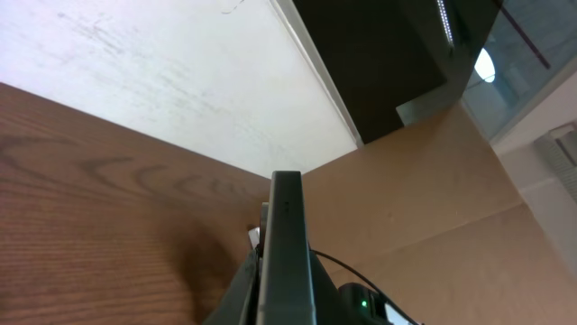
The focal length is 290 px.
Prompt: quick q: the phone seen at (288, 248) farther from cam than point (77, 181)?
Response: no

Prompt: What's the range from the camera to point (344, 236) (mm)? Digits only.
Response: 1129

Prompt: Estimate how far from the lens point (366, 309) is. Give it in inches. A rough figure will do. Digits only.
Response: 15

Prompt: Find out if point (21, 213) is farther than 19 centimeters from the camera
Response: yes

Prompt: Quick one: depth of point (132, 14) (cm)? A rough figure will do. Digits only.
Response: 37

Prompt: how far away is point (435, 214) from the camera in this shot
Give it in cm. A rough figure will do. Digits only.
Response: 102

